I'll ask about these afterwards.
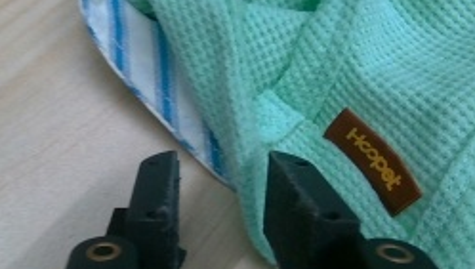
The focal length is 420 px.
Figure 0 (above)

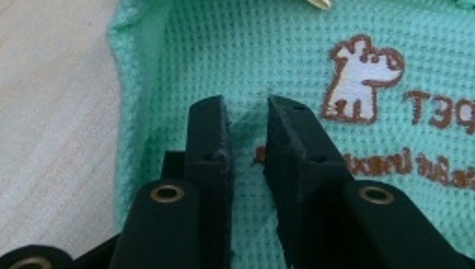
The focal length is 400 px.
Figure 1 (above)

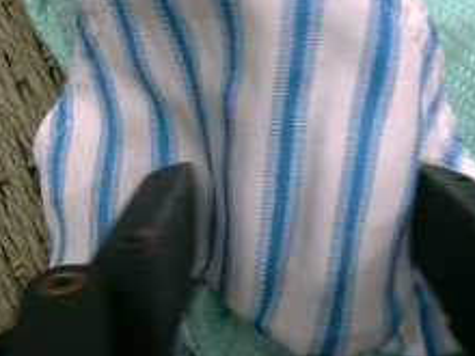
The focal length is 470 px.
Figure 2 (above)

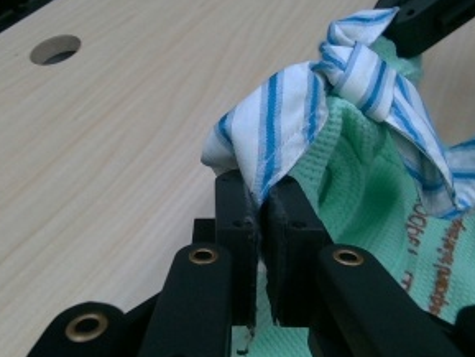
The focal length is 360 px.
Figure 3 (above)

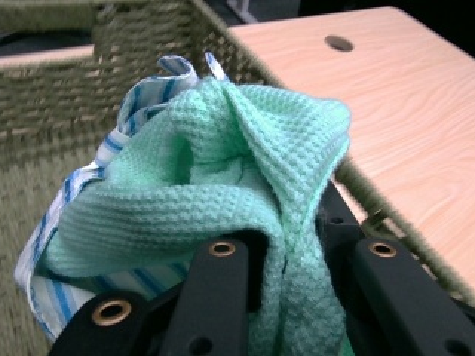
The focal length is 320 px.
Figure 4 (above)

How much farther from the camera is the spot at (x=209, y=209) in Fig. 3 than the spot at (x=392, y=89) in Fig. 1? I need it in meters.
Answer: 0.11
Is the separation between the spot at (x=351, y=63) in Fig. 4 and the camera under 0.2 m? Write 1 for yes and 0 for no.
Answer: 0
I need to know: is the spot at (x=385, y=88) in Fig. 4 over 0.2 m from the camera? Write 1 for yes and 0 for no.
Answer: 1
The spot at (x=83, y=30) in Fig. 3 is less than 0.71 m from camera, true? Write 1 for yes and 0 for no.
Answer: 1
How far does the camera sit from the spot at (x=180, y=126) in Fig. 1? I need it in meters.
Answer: 0.10
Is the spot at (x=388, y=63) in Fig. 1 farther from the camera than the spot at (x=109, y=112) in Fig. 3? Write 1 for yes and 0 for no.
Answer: 0
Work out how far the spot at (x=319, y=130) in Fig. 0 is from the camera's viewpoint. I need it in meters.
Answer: 0.12
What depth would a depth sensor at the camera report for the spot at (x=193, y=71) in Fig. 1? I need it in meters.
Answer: 0.10
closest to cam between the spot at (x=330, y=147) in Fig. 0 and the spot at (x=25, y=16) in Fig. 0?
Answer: spot at (x=330, y=147) in Fig. 0
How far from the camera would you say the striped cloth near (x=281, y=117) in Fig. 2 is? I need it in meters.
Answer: 0.08
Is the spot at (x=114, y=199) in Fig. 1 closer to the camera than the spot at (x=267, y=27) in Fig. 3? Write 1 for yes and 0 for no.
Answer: 1
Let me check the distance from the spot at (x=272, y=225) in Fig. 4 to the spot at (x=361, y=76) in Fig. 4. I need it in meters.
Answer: 0.45
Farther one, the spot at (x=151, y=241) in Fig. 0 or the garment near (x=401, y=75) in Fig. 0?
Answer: garment near (x=401, y=75) in Fig. 0
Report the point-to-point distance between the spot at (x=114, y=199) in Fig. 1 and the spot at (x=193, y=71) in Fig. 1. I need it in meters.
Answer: 0.04
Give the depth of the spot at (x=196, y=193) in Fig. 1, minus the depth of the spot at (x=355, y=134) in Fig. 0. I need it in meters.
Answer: -0.04
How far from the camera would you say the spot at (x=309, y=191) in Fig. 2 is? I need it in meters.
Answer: 0.08
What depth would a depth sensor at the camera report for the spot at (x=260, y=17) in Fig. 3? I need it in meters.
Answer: 0.34
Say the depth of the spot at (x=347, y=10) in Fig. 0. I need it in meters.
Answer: 0.14
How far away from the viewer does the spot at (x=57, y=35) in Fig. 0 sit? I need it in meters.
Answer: 0.14
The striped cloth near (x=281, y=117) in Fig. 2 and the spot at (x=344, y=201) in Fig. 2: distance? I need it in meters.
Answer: 0.02
